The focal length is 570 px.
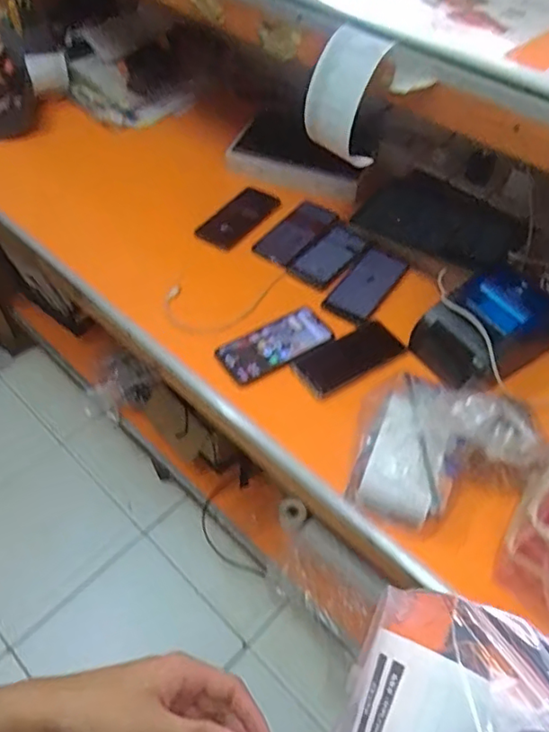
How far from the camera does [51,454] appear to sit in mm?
1709

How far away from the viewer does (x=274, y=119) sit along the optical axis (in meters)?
1.241

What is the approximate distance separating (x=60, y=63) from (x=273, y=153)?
18.89 inches

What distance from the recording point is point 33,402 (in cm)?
176.7

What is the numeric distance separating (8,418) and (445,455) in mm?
1487

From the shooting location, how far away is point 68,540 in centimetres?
161.4

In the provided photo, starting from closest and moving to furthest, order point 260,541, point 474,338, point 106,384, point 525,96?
point 525,96
point 474,338
point 260,541
point 106,384

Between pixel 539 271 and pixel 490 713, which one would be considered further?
pixel 539 271

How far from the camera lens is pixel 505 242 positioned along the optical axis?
0.890 meters

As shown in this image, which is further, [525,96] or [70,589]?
[70,589]

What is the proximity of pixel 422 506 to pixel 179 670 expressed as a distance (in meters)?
0.339

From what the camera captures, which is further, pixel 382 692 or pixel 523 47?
pixel 523 47

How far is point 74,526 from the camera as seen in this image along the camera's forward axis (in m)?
1.627

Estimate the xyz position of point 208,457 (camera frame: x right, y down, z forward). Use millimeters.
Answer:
(-167, 233, 1444)

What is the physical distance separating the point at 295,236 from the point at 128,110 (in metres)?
0.517

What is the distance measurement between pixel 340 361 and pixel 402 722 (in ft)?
2.302

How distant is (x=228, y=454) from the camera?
1424mm

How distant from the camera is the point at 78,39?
1.402 meters

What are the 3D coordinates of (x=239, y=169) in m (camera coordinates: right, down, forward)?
(-0.070, -0.394, 1.137)

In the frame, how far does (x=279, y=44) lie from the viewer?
0.782 meters

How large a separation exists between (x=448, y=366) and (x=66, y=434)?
1276 millimetres

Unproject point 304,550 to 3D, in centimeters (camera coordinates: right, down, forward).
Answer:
(7.2, 44.3, 136.6)

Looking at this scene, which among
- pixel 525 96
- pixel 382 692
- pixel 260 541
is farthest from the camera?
pixel 260 541
